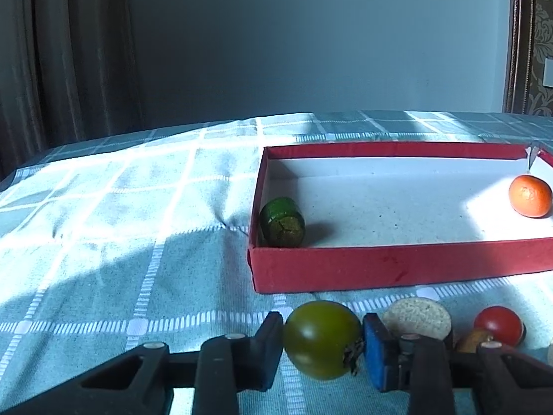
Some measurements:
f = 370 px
1. Which side of the image has the red tray located at x=394, y=214 in it, left or right?
Right
2. Pushing the red tray located at x=394, y=214 from its right side in the image, would it travel toward the edge or the middle of the photo?
The middle
